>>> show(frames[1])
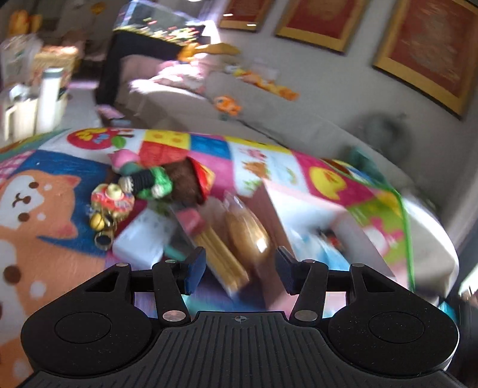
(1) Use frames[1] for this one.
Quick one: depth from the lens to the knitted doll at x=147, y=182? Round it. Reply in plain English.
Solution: 25 cm.
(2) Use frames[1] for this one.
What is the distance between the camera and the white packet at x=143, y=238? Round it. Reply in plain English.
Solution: Roughly 21 cm.
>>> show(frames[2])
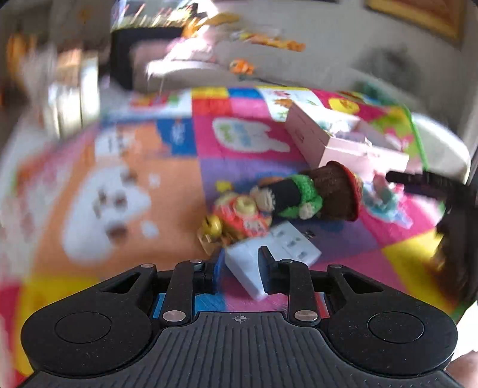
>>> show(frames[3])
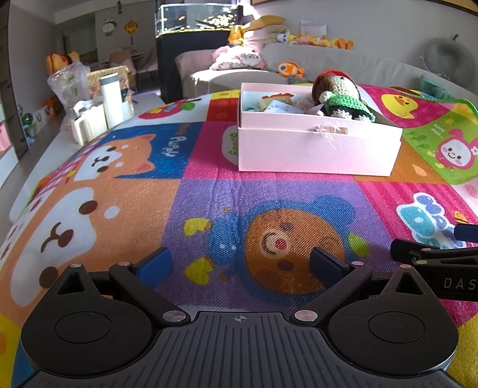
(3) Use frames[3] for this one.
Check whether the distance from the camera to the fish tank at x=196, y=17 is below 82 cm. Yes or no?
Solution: No
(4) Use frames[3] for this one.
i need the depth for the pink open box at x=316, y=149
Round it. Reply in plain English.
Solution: Close to 22 cm.
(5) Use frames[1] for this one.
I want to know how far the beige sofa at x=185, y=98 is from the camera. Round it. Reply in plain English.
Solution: It's 129 cm away.
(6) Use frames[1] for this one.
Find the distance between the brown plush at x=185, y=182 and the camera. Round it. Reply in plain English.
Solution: I'd say 27 cm.
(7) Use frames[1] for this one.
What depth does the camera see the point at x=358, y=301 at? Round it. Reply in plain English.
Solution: 6 cm.
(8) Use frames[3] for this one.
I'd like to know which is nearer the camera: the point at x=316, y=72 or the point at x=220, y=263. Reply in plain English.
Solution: The point at x=220, y=263 is closer to the camera.
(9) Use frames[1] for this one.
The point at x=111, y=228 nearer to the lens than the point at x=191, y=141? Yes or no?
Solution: Yes
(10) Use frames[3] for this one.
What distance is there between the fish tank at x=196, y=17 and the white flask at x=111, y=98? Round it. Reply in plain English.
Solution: Around 201 cm, point to point.
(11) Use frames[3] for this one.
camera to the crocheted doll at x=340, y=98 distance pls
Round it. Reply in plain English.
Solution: About 22 cm.
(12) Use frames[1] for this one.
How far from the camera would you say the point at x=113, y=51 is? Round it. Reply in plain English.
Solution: Depth: 148 cm.
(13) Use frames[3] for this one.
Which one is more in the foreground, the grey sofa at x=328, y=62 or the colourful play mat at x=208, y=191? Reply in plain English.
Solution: The colourful play mat, I think.
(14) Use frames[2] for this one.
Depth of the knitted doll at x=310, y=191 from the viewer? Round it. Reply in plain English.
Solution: The camera is 22 cm from the knitted doll at x=310, y=191.
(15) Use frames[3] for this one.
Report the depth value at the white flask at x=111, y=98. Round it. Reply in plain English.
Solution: It's 55 cm away.
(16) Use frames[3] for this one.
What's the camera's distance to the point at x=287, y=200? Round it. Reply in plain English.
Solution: The point at x=287, y=200 sits about 20 cm away.
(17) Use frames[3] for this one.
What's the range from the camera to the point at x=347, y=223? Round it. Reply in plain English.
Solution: 18 cm or so.
